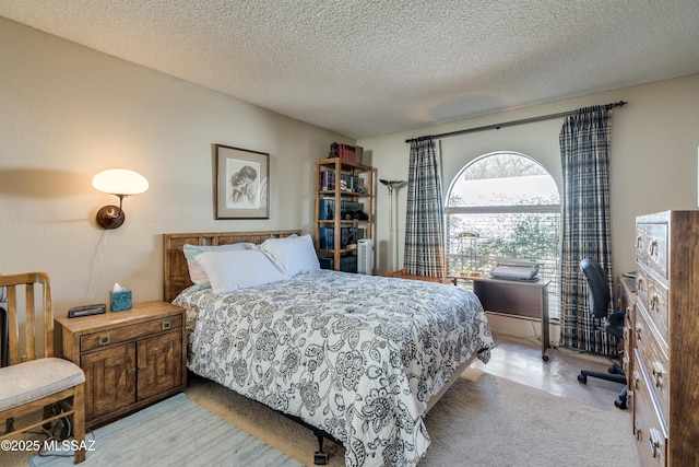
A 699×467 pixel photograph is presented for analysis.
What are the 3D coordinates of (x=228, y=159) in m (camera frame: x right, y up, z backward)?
(-1.23, 0.76, -3.26)

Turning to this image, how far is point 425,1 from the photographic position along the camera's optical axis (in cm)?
188

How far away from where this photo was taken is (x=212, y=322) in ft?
7.68

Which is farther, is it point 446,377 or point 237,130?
point 237,130

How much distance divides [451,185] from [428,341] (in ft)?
8.81

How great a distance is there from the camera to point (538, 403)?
7.60 feet

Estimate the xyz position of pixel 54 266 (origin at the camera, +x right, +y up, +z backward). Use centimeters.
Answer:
(-206, -23, -223)

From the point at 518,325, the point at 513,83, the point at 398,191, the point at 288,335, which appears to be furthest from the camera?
the point at 398,191

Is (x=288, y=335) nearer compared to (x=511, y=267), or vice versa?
(x=288, y=335)

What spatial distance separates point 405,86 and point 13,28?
287 cm

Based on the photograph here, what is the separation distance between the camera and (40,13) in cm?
197

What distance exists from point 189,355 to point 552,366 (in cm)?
313

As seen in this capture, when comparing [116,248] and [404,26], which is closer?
[404,26]

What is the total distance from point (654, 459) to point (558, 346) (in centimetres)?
242

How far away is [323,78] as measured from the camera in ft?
9.37

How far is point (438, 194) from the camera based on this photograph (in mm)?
4090

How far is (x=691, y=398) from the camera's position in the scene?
0.95m

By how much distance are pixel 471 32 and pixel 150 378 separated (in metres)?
3.24

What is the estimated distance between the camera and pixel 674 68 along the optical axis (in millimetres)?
2670

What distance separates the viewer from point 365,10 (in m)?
1.95

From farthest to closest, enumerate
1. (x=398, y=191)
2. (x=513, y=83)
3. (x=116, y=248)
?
(x=398, y=191) > (x=513, y=83) > (x=116, y=248)

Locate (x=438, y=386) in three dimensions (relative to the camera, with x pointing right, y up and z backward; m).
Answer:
(0.56, -0.95, -1.99)

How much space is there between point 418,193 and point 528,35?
2.20 meters
